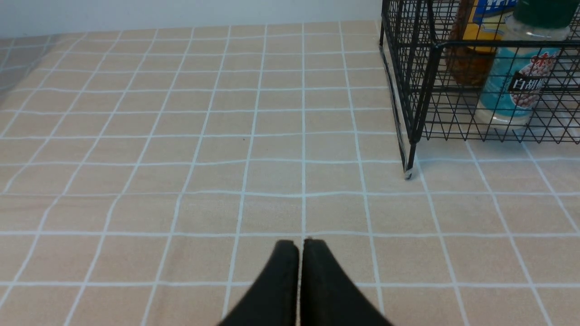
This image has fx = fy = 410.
**Estimate the camera's range to the point at <241, 266>.
(a) 55 cm (b) 28 cm**
(b) 28 cm

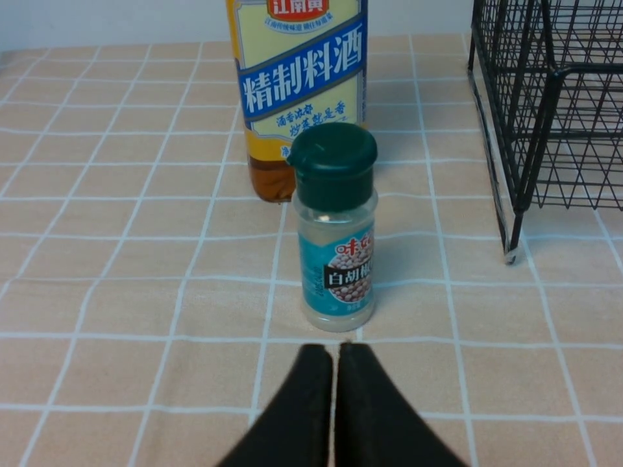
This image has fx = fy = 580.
**Estimate the camera's range to the point at <346, 270>.
(a) 46 cm (b) 27 cm**
(b) 27 cm

